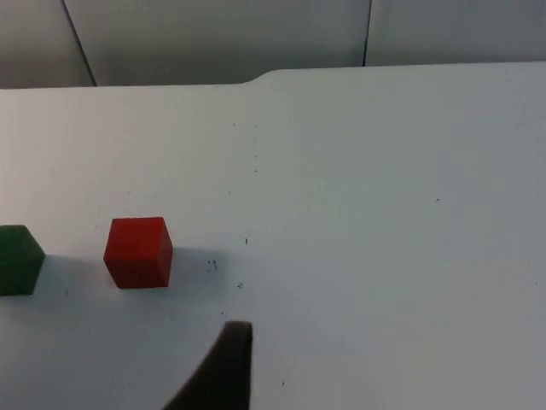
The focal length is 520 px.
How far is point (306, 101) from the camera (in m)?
0.683
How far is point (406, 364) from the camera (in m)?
0.452
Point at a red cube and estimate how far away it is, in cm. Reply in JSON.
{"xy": [138, 251], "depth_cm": 48.1}
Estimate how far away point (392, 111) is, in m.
0.661
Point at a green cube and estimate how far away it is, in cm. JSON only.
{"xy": [19, 260], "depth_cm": 49.1}
